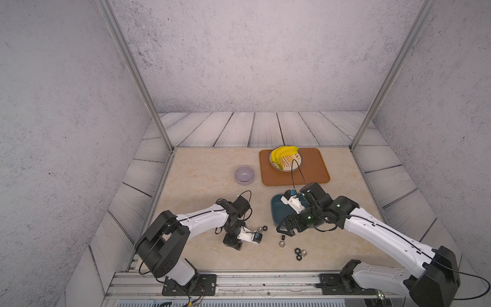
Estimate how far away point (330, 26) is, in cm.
77.8
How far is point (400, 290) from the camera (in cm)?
48.7
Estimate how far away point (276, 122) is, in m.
1.127
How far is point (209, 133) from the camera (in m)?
1.186
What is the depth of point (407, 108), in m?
0.833
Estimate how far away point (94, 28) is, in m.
0.678
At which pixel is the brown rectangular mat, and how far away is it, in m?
(313, 165), 1.122 m
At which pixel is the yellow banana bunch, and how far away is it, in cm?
(277, 153), 111.7 cm
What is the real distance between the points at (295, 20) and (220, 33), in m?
0.304
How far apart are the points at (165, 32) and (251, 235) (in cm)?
88.4
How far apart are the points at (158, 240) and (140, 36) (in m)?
0.815
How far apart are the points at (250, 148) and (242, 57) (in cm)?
54.7
